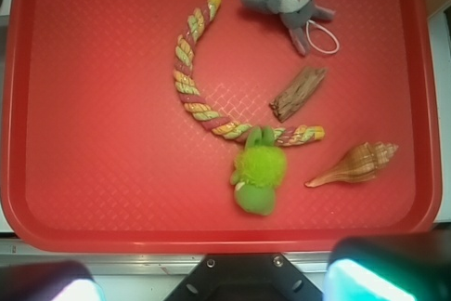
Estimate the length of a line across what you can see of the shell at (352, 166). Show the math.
True span: about 2.8 cm
Endpoints: (344, 156), (363, 181)
Span in the image = sqrt((363 - 344)^2 + (181 - 156)^2) = 31 px
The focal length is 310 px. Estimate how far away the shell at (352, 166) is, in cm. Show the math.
Depth = focal length * true span / span in the image = 310 * 2.8 / 31 = 28.0 cm
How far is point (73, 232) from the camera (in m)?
0.28
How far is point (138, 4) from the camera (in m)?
0.30
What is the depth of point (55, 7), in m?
0.30
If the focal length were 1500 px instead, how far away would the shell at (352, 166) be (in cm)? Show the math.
Depth = focal length * true span / span in the image = 1500 * 2.8 / 31 = 135.5 cm
